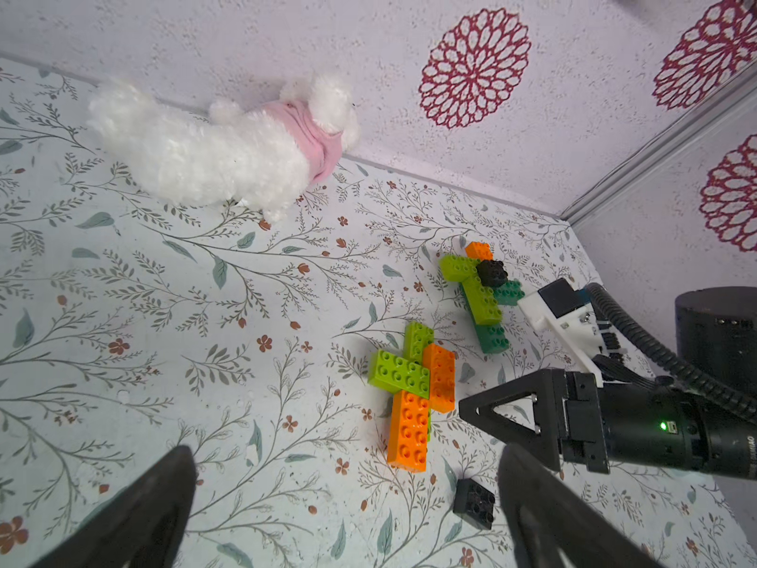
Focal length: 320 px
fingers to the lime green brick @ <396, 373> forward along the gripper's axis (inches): 8
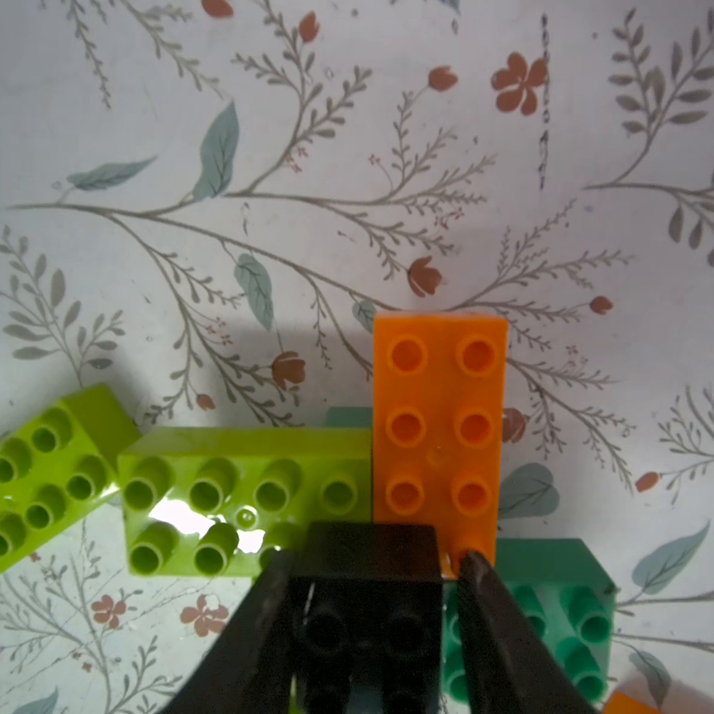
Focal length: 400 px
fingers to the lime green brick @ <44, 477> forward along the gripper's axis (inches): 1
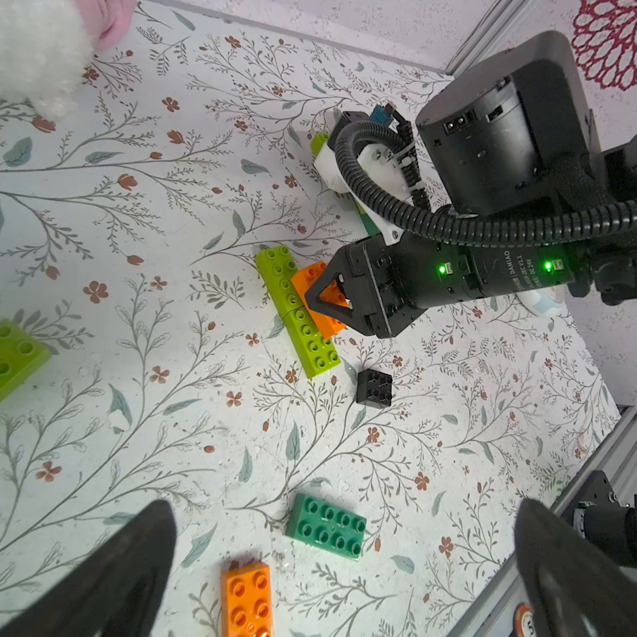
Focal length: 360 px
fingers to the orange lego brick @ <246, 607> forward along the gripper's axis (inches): 3
